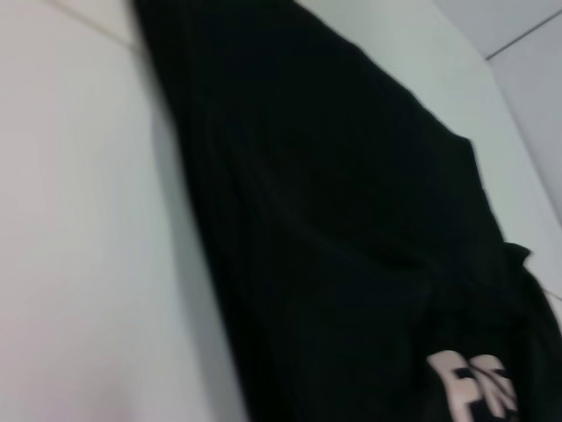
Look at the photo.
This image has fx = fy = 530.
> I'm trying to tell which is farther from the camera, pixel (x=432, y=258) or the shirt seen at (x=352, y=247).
Pixel (x=432, y=258).
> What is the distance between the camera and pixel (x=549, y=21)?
106.8 centimetres.
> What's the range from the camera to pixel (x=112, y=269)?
23.1 centimetres.
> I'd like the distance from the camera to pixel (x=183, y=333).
24.3 centimetres.
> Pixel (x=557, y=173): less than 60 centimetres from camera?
No.
